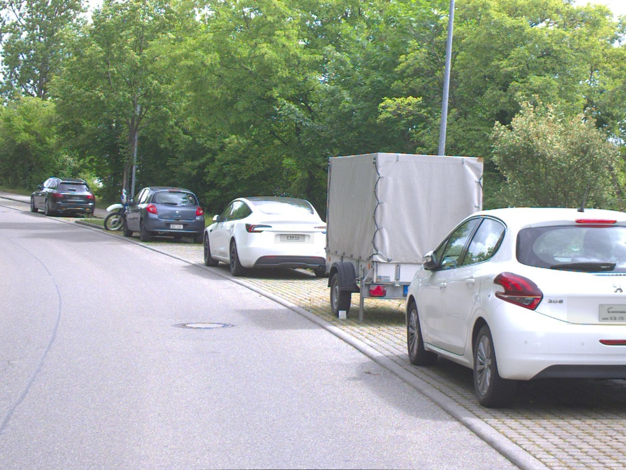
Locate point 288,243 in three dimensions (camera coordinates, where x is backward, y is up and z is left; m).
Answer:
(-23.73, -0.15, 0.44)

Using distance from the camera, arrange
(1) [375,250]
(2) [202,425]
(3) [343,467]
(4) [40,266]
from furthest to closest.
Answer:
(4) [40,266] → (1) [375,250] → (2) [202,425] → (3) [343,467]

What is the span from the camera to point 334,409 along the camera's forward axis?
33.3 ft

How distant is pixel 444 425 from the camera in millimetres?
9529

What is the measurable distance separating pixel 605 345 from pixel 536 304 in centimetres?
55

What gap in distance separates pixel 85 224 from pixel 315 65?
12997 mm

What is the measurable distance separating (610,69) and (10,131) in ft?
176

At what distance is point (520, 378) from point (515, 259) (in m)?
0.93

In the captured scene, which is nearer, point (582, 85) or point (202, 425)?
point (202, 425)

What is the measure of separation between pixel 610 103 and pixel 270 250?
7.26 m

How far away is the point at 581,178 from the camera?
21850 mm

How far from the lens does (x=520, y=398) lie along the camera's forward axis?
31.5 feet

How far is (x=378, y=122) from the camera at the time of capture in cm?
3224

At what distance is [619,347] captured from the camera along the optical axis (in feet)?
30.0

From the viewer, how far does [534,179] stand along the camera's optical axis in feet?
77.8

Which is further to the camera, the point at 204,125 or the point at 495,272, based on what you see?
the point at 204,125

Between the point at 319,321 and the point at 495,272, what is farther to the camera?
the point at 319,321

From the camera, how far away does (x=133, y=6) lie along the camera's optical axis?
4429cm

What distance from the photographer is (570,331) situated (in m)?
9.29

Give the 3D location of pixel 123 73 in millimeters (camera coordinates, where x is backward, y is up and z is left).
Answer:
(-42697, 5101, 6051)

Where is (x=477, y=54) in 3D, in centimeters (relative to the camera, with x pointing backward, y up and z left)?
(-2897, 386, -355)

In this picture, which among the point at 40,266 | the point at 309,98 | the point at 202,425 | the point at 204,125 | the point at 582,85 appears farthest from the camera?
the point at 204,125

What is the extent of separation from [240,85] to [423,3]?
825cm
